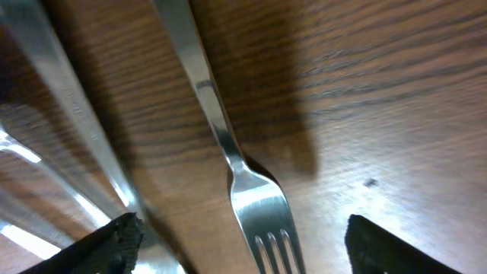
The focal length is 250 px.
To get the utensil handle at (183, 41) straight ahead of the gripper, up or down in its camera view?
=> up
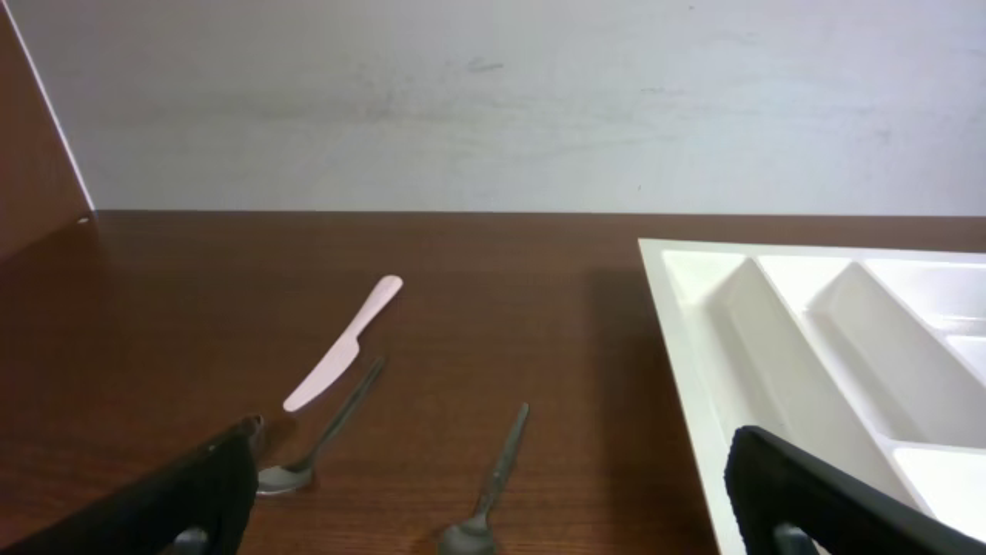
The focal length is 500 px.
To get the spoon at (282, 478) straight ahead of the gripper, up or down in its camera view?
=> down
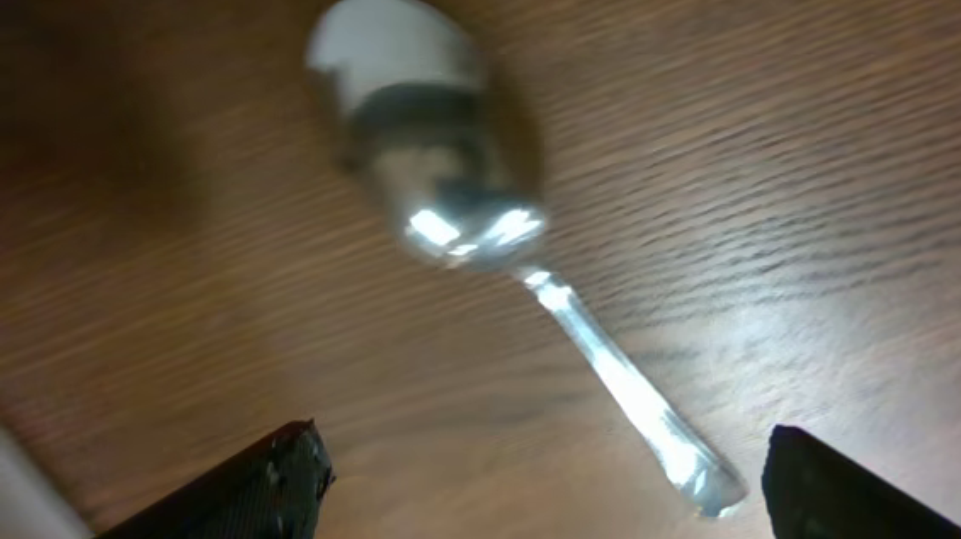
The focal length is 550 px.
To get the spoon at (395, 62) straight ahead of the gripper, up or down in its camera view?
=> up
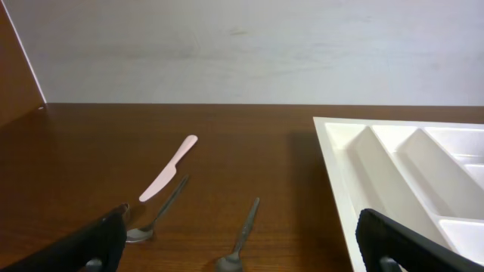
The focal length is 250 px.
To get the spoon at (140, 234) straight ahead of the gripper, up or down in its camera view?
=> down
